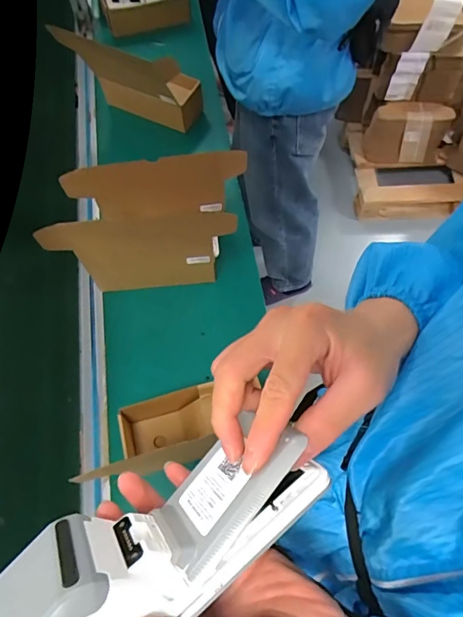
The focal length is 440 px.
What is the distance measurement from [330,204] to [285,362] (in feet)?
5.637

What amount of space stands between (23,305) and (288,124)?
65.1cm

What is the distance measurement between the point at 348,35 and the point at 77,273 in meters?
0.673

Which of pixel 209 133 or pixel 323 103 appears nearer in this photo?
pixel 323 103

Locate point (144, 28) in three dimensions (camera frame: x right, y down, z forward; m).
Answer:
(-0.239, -0.769, 1.213)

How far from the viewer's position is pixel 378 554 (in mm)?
348

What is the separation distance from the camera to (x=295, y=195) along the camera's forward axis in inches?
46.36

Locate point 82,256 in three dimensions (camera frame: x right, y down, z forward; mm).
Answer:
(-235, -82, 696)

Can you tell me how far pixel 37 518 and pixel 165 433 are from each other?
23.4 cm

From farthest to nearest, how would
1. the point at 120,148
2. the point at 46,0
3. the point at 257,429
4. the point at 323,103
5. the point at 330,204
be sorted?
the point at 330,204 > the point at 46,0 > the point at 120,148 > the point at 323,103 > the point at 257,429

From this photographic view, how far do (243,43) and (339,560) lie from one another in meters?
0.860

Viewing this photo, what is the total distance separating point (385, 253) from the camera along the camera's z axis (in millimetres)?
373

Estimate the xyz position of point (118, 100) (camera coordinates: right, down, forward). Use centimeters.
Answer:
(-26.8, -49.3, 104.7)

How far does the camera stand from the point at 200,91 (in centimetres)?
104.0

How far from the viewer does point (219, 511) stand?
25.8 centimetres

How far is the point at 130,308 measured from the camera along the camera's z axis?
805 millimetres

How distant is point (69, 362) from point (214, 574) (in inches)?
25.65

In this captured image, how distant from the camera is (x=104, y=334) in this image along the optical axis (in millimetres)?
802

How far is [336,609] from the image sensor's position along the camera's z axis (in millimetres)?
273

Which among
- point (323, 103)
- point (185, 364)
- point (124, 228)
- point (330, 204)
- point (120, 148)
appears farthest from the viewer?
point (330, 204)

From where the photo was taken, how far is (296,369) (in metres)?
0.265

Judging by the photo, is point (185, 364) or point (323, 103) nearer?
point (185, 364)
